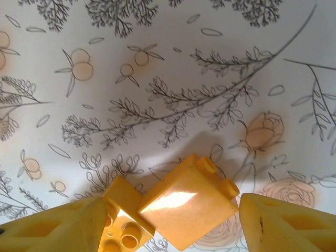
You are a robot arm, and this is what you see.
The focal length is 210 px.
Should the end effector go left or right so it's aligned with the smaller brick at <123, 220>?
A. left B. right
A. left
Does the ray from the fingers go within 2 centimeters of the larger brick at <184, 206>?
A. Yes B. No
A. Yes
